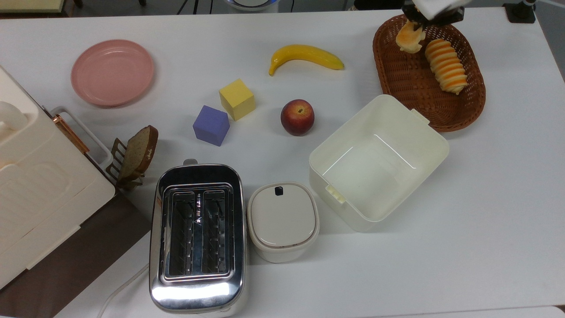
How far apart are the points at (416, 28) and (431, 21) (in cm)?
5.4
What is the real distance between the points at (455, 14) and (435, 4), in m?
0.157
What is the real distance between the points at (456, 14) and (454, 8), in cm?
8.0
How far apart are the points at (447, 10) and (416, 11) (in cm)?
11.0
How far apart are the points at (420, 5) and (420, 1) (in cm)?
0.6
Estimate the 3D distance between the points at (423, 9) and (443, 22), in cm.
17.2
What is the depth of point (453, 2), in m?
0.684
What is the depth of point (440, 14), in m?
0.759
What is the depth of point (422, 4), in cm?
69.0
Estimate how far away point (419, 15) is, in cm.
84.9
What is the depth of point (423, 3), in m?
0.688
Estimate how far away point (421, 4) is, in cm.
69.1
